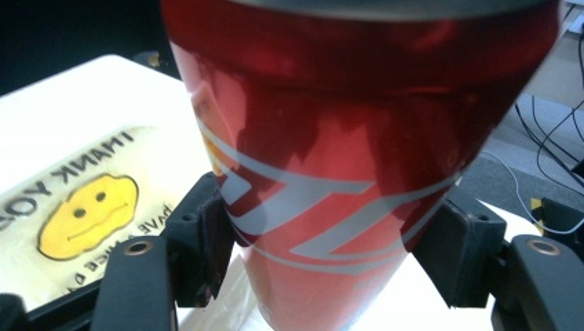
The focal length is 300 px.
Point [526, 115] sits 1760 mm from the camera.
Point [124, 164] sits 262 mm from the camera.
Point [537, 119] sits 1742 mm from the camera.
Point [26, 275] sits 220 mm from the camera.
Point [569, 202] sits 1303 mm from the camera.
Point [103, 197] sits 258 mm from the camera.
